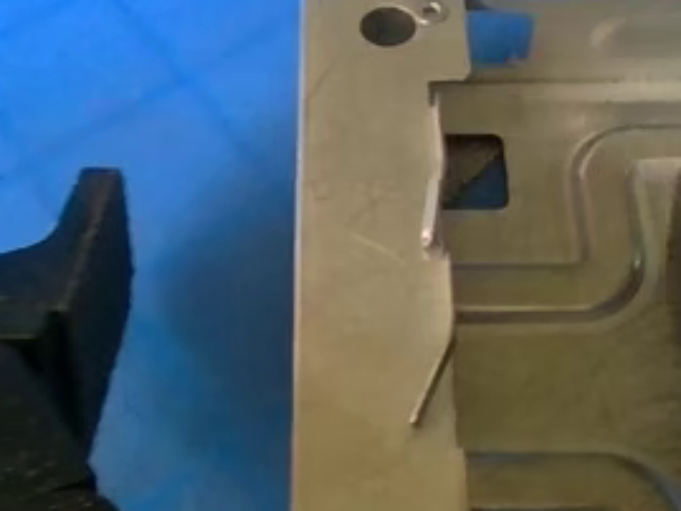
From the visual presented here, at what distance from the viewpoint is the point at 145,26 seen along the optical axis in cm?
23.3

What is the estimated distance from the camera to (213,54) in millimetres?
228

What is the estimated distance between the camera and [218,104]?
0.221m

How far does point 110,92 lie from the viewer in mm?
224
